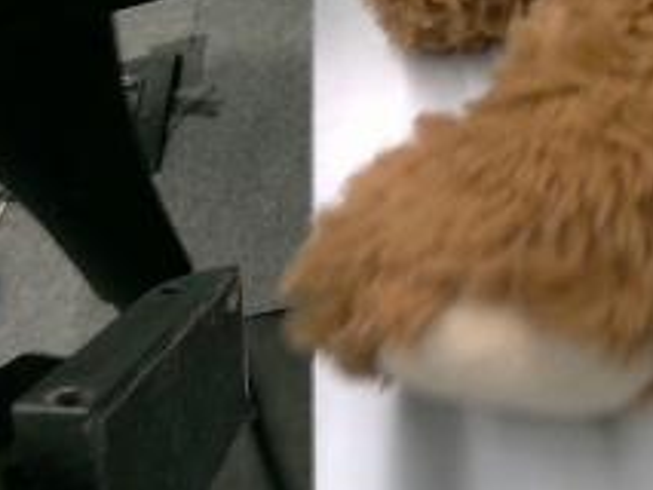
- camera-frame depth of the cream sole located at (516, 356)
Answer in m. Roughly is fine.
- 0.10 metres.
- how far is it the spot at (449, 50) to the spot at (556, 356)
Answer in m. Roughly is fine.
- 0.13 metres.
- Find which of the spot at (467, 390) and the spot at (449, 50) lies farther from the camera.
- The spot at (449, 50).
